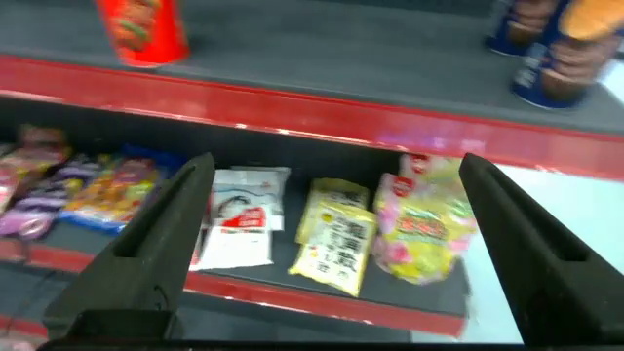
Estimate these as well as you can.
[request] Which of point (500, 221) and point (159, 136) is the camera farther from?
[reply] Point (159, 136).
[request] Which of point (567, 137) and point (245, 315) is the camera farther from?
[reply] Point (245, 315).
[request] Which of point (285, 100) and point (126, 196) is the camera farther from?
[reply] Point (126, 196).
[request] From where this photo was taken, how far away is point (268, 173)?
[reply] 730 millimeters.
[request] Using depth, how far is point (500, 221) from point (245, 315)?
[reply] 990 millimeters.
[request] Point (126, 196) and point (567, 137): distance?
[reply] 772 millimeters.
